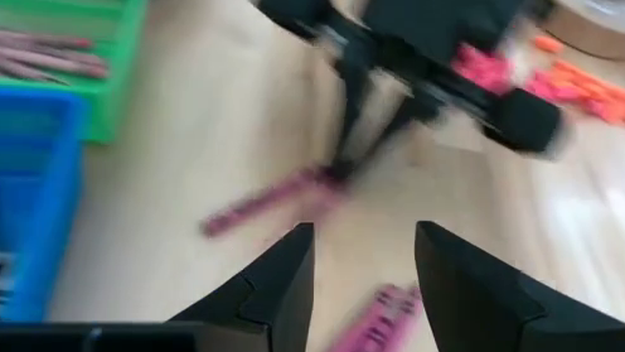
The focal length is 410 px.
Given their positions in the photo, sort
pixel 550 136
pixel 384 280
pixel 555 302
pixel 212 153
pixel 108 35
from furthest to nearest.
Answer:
pixel 108 35, pixel 212 153, pixel 384 280, pixel 550 136, pixel 555 302

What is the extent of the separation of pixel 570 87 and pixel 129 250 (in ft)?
1.252

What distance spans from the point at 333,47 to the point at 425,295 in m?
0.185

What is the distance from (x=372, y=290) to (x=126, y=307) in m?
0.126

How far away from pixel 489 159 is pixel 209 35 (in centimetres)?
24.1

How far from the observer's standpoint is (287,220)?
246 mm

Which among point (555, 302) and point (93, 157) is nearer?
point (555, 302)

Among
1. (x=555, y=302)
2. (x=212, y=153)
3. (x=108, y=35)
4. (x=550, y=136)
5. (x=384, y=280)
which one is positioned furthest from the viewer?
(x=108, y=35)

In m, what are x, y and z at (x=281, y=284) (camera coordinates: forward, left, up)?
(0.069, 0.005, -0.018)

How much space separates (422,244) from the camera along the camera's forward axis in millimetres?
97

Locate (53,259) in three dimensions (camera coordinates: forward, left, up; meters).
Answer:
(0.190, 0.117, -0.038)

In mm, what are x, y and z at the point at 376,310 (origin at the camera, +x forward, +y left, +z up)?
(219, -34, -72)

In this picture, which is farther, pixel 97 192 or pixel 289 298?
pixel 97 192

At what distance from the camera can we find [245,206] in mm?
246

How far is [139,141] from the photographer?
0.260m

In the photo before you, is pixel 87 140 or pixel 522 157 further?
pixel 522 157

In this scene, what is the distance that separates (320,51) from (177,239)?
0.199 m

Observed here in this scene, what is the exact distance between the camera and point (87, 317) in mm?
198

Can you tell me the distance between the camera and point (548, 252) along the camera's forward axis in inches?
10.41

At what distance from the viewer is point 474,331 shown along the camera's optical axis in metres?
0.073

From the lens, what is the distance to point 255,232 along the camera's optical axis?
237mm

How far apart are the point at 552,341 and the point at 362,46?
20.0 centimetres

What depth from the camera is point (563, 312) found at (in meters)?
0.059
